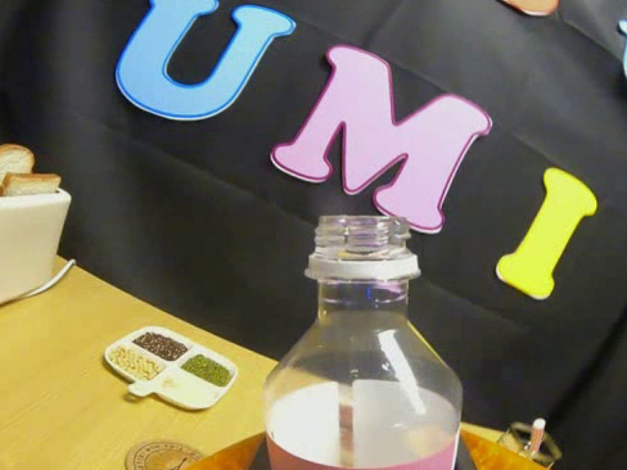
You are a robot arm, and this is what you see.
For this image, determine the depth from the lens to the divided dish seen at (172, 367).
46.1 centimeters.
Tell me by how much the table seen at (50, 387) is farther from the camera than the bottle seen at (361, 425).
25.4 centimeters.
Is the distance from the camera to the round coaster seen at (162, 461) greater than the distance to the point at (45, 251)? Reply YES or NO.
NO.
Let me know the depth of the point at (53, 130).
70.4 centimeters.
